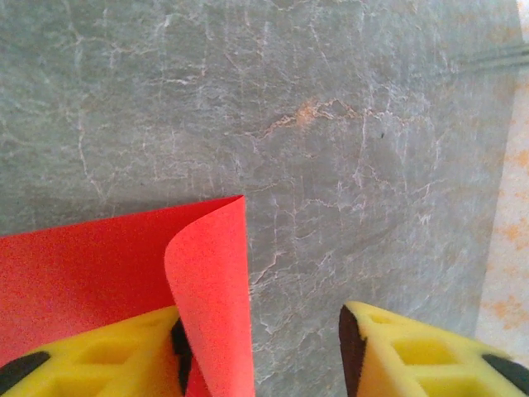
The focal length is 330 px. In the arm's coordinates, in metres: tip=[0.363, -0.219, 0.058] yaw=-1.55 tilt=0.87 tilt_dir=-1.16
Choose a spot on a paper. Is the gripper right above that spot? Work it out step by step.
Paper: pixel (211, 289)
Where the gripper would land: (204, 291)
Gap right in the image ~ 0.005 m
Gap up in the image ~ -0.002 m
Image right, in the arm's axes = (cos(yaw), sin(yaw)) = (cos(-1.55), sin(-1.55)) = (0.021, -1.000)
Image up, in the arm's axes = (-sin(yaw), cos(yaw)) = (1.000, 0.021)
Move = gap right * image right + gap up * image up = 0.005 * (0.021, -1.000) + (-0.002) * (1.000, 0.021) = (-0.002, -0.005) m
Target = tip + move = (0.363, -0.219) + (-0.002, -0.005) = (0.361, -0.224) m
Distance to move = sqrt((-0.002)**2 + (-0.005)**2) = 0.005 m
Lined up (within 0.02 m)? 0.005 < 0.02, so yes
